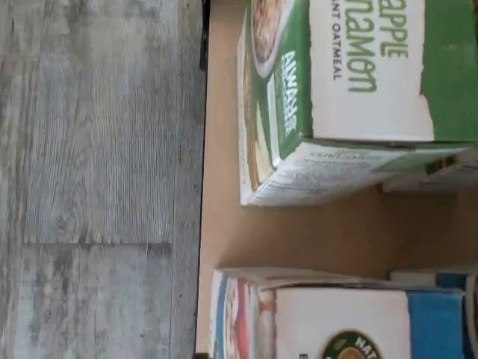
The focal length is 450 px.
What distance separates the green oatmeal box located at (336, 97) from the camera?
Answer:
It's about 15 cm away.
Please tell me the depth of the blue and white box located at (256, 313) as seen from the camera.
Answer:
Its depth is about 15 cm.
